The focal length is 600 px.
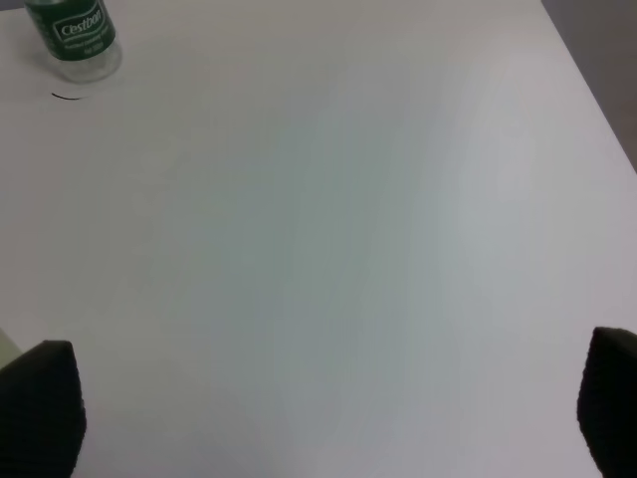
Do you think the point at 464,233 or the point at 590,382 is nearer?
the point at 590,382

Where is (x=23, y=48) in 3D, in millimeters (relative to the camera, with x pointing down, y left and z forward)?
(-158, 246, 506)

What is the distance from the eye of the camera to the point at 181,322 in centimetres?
36.1

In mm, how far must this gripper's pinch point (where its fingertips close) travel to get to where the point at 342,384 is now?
229

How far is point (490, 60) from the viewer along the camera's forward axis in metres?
0.53

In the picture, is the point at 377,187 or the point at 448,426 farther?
the point at 377,187

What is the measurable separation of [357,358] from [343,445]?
5.1cm

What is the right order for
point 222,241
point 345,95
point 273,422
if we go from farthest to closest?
point 345,95, point 222,241, point 273,422

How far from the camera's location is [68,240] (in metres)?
0.39

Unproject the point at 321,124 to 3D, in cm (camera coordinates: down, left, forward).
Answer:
(-8.8, -0.1, 46.8)

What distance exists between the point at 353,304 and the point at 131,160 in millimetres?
193

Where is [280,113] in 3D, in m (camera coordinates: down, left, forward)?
(-0.099, 0.032, 0.475)

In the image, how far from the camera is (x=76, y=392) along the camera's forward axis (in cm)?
11.8

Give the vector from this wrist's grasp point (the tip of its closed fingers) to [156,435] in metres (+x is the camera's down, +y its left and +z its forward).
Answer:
(0.073, 0.089, 0.201)

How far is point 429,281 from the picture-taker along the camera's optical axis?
0.39 m

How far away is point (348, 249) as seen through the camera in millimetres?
399

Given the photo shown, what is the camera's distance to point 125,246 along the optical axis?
1.287ft

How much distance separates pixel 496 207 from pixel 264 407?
8.40 inches

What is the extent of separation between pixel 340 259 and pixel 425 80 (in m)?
0.20

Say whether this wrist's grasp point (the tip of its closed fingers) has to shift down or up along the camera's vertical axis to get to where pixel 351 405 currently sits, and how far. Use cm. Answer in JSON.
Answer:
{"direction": "down", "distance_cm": 6.2}

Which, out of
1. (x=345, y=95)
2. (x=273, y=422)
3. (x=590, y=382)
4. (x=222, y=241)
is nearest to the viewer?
(x=590, y=382)

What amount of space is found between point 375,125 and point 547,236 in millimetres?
152

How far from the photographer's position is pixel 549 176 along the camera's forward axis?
1.465ft

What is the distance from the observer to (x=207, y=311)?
14.44 inches

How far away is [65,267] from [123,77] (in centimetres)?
18.4

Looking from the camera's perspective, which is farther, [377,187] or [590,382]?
[377,187]

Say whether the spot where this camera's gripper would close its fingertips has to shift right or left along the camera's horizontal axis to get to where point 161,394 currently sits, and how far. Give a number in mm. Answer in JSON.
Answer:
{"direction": "left", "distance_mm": 90}
